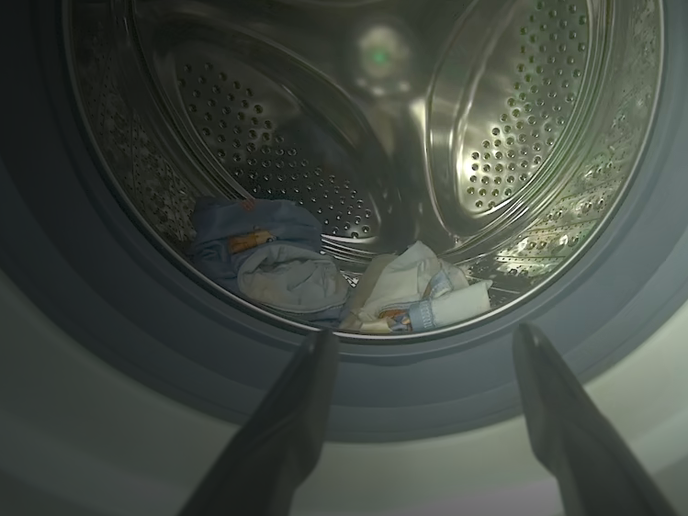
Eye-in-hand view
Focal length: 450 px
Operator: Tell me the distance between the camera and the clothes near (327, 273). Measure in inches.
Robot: 18.6 in
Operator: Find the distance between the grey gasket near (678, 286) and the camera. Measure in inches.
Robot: 7.4 in
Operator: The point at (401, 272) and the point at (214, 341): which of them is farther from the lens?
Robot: the point at (401, 272)
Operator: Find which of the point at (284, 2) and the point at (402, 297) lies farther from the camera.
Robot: the point at (284, 2)
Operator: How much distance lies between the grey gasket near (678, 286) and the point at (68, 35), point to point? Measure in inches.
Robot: 12.3 in
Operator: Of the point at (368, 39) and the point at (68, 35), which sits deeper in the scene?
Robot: the point at (368, 39)
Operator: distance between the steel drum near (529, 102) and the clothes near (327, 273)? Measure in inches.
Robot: 11.2 in
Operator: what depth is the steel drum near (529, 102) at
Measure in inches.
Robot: 18.3 in
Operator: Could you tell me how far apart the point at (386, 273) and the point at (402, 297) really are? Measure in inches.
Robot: 2.3 in
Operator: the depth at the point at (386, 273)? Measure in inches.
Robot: 17.3 in
